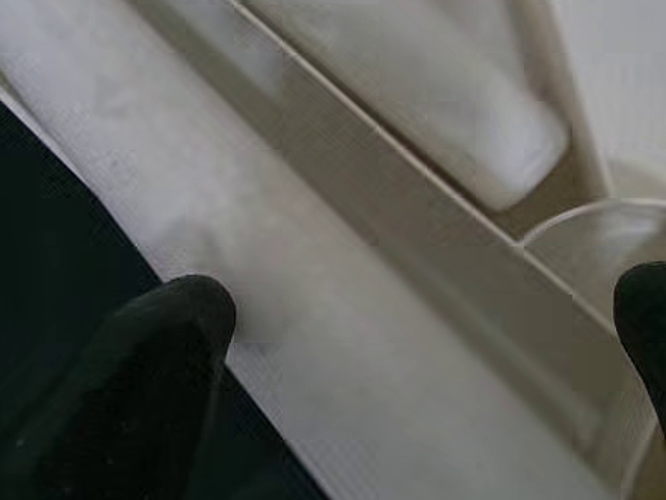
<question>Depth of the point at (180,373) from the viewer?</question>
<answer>8.3 cm</answer>
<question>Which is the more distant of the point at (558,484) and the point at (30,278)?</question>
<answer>the point at (30,278)</answer>
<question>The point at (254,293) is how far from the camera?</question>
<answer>10.8 cm</answer>
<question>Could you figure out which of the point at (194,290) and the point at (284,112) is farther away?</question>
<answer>the point at (284,112)</answer>
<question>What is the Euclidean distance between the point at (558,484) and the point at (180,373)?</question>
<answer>5.8 cm</answer>
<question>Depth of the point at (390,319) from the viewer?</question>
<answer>10.6 cm</answer>
